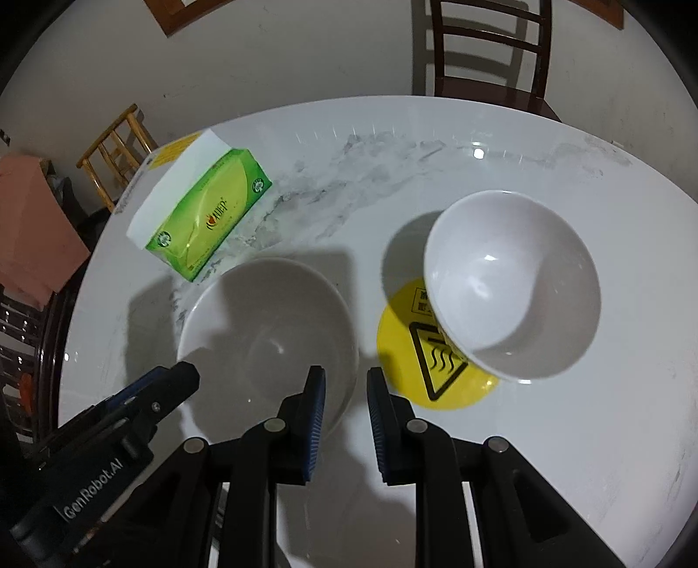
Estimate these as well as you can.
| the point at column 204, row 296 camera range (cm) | 16 |
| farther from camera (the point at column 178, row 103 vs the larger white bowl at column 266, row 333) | point at column 178, row 103 |
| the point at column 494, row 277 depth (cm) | 18 |
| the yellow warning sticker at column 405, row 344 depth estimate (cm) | 18 |
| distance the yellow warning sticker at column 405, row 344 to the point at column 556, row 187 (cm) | 23 |
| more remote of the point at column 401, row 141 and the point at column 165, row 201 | point at column 401, row 141 |
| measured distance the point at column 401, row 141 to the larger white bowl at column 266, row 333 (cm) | 24 |
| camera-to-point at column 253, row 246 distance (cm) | 24 |
